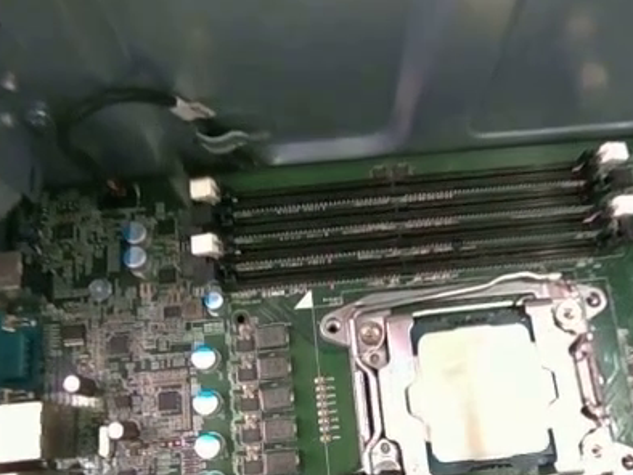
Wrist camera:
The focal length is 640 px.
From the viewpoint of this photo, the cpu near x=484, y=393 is 21.0 cm away.
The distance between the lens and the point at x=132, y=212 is 24.2 cm.
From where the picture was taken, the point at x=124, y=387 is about 22.1 cm away.
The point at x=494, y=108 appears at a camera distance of 22.3 cm.
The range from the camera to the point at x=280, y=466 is 20.6 cm.
